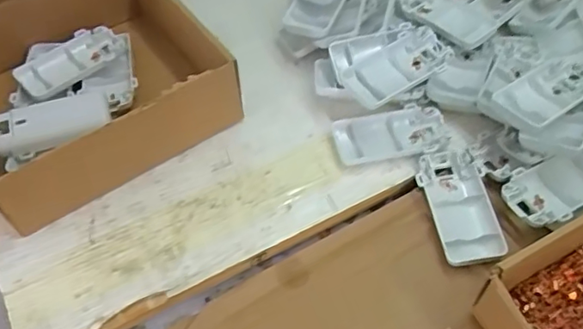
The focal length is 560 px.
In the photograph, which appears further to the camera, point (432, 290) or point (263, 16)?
point (263, 16)

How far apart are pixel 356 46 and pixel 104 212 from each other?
255mm

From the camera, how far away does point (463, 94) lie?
0.48 m

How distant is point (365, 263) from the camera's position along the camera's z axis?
42.2 centimetres

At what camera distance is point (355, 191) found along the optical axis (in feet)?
1.46

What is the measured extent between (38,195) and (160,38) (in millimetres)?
268

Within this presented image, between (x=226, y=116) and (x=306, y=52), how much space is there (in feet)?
0.37

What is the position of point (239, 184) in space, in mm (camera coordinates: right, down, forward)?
(-42, 16, 450)

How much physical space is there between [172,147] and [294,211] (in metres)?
0.11

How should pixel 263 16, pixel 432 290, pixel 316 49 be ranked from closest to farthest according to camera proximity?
1. pixel 432 290
2. pixel 316 49
3. pixel 263 16

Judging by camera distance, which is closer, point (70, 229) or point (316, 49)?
point (70, 229)

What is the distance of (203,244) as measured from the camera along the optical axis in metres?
0.42

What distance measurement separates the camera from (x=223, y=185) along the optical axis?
449 millimetres

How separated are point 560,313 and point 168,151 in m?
0.31

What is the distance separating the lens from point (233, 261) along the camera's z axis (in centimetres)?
41.2

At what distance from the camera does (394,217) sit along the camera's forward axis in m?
0.44

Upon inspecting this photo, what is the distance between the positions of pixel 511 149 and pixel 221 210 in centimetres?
23.6

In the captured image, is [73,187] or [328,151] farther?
[328,151]

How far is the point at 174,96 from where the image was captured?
42.0cm

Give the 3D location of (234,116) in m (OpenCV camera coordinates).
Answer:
(-0.048, -0.040, 0.470)

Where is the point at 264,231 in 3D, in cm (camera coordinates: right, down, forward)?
(-2.1, 5.1, 42.4)

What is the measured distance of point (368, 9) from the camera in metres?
0.53

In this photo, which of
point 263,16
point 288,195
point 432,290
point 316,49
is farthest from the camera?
point 263,16
